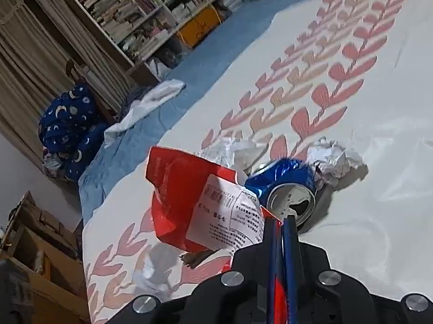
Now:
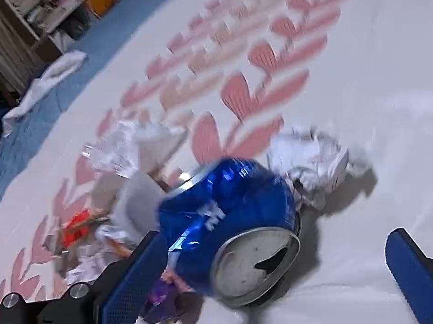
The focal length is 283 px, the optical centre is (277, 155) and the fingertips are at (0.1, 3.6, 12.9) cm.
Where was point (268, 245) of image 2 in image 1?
[296, 195]
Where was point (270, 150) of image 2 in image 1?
[307, 153]
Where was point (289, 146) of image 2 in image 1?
[317, 150]
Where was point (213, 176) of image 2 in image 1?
[277, 167]
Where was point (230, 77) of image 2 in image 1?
[298, 110]
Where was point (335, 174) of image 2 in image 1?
[338, 165]
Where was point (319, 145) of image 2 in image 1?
[332, 149]
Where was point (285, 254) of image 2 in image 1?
[307, 205]
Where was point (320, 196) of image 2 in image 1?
[333, 178]
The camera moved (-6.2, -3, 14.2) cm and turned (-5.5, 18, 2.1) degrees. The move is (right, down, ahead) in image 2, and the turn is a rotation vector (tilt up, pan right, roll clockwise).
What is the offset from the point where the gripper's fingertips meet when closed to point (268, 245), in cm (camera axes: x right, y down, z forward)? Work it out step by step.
Same point in image 1: (296, 195)
Lens distortion: small
Corrected for the turn = (296, 195) rotated by (5.5, -18, -2.1) degrees = (207, 169)
Disparity in y = 169 - 245 = -76 px
Pixels from centre = 169 - 155 = 14 px
Depth = (focal length * move down - pixels from centre * move ahead) / disparity = (283 * (-3) - 14 * 14.2) / (-76) = (-849 - 198.8) / (-76) = -1047.8 / (-76) = 13.8 cm
Right of the camera: about -0.5 cm
Down from the camera: about 4.6 cm
From the fingertips = (right, down, depth) - fingertips = (-0.5, 4.6, 13.8) - (0.1, 3.6, 12.9) = (-0.6, 1.0, 0.9) cm
Between the fingers? maybe
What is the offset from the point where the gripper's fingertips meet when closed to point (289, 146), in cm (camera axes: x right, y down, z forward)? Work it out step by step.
Same point in image 1: (317, 150)
Lens distortion: small
Corrected for the turn = (317, 150) rotated by (5.5, -18, -2.1) degrees = (227, 123)
Disparity in x = 227 - 289 = -62 px
Pixels from centre = 227 - 277 = -50 px
Depth = (focal length * move right - pixels from centre * move ahead) / disparity = (283 * (-6.2) - (-50) * 14.2) / (-62) = (-1754.6 - (-710)) / (-62) = -1044.6 / (-62) = 16.8 cm
Right of the camera = (x - centre x) * depth / focal length = (289 - 277) * 16.8 / 283 = 0.7 cm
Down from the camera = (y - centre y) * depth / focal length = (146 - 155) * 16.8 / 283 = -0.5 cm
From the fingertips = (right, down, depth) - fingertips = (0.7, -0.5, 16.8) - (0.1, 3.6, 12.9) = (0.6, -4.1, 3.9) cm
Between the fingers? no
